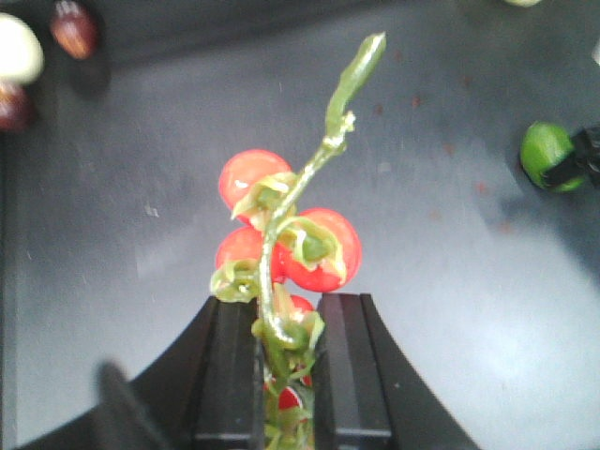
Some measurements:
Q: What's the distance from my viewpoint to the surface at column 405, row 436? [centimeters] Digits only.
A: 7.3
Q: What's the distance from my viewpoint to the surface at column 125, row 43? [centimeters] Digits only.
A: 66.3
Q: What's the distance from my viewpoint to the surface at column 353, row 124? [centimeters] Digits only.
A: 57.2
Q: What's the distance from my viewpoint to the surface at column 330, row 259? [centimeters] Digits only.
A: 12.2
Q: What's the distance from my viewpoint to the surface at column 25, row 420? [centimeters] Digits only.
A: 44.0
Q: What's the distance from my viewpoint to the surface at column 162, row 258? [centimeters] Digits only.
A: 50.8
